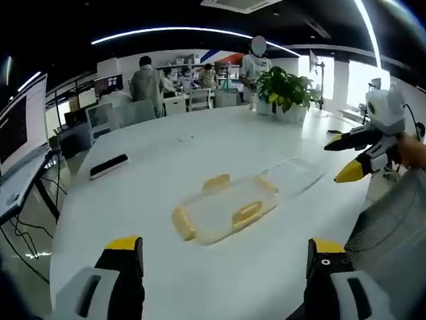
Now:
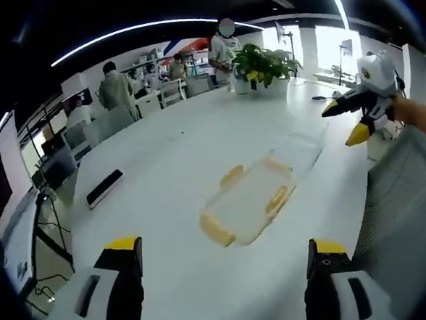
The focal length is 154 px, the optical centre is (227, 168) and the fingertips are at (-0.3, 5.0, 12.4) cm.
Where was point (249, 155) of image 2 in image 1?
[243, 170]
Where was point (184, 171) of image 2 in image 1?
[179, 169]
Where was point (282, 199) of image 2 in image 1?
[254, 214]
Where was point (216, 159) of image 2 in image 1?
[211, 166]
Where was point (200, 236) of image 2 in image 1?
[167, 225]
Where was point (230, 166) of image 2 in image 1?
[221, 175]
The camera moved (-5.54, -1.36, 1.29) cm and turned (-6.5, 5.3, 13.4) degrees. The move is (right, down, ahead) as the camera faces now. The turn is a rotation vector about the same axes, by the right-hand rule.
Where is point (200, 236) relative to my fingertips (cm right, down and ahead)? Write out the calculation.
Same point in image 1: (167, 225)
Lens distortion: large, but it mostly cancels out here
Without the rotation = (167, 225) rotated by (6.5, -5.3, -13.4) degrees = (166, 221)
Shift in x = 166 - 200 = -34 px
Pixels from centre = 166 - 227 = -61 px
Depth = (focal length × move right - pixels from centre × move ahead) / shift = (154 × (-5.54) - (-61) × 1.29) / (-34) = (-853.16 - (-78.69)) / (-34) = -774.47 / (-34) = 22.8 cm
Right of the camera ≈ -4.4 cm
Down from the camera ≈ 11.1 cm
Offset = (right, down, depth) - fingertips = (-4.4, 11.1, 22.8) - (-0.3, 5.0, 12.4) = (-4.1, 6.1, 10.4) cm
Is that point where the fingertips would close? no
